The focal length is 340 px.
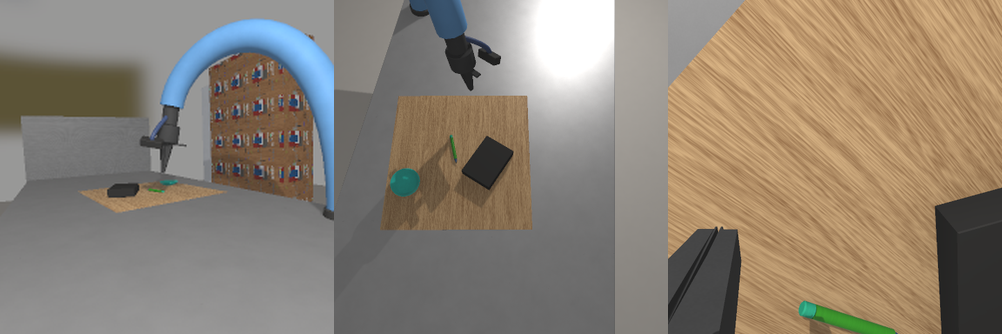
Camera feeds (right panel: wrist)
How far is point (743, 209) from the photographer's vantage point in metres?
0.205

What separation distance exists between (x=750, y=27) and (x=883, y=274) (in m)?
0.188

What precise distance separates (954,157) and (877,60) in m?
0.083

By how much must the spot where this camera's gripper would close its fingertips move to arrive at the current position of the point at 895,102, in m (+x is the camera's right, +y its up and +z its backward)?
(0.068, 0.060, -0.092)

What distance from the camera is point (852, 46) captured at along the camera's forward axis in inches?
6.93

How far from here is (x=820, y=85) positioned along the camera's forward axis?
18.2 cm

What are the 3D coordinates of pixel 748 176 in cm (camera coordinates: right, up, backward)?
(-5.0, -0.5, -19.7)

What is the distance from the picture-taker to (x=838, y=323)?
0.819 ft

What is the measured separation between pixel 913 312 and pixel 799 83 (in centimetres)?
20.7

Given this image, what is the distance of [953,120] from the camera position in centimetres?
20.6

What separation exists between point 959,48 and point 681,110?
15.3 cm

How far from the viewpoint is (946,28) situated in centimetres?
18.1

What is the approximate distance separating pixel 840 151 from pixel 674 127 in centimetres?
9.1

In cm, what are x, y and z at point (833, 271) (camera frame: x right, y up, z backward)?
(-0.1, -7.4, -24.0)

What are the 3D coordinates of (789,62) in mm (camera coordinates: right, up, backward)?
(-23, 54, -174)

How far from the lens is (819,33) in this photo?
17.0cm

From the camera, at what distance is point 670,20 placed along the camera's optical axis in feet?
0.512

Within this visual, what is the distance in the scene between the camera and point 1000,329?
0.837 feet

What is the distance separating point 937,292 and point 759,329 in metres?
0.140
